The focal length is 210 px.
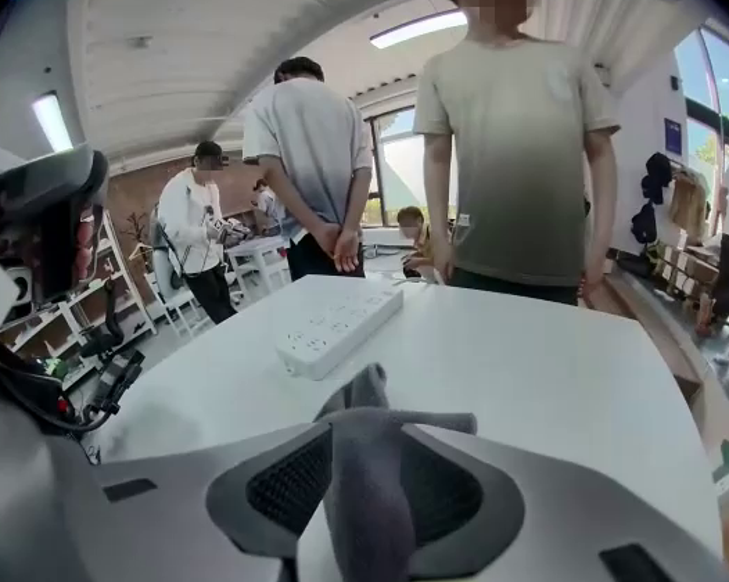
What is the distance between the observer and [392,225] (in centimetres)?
409.2

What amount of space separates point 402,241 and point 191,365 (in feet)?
12.570

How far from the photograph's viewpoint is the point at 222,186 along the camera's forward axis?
3.211 meters

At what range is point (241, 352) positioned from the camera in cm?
31.8

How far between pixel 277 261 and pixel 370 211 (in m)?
2.834

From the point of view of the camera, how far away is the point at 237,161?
131.66 inches

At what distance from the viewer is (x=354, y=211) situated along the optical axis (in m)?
0.812

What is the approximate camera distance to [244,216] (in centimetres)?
362.8

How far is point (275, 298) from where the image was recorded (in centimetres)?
50.4

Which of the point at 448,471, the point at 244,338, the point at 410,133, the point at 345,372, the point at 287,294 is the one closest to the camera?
the point at 448,471

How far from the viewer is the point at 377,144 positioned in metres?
3.564

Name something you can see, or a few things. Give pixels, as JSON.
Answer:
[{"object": "grey shirt", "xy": [312, 150]}, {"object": "pale green tee", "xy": [519, 139]}]

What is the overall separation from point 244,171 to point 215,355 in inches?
176.04

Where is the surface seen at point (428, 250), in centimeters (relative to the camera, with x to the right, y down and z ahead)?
(55.1, -35.8, 176.5)

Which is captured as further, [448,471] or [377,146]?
[377,146]

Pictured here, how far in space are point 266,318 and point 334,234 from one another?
0.455 m

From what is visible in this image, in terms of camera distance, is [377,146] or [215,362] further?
[377,146]

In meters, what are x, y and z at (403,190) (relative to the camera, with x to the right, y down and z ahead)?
(0.717, -1.859, 3.706)
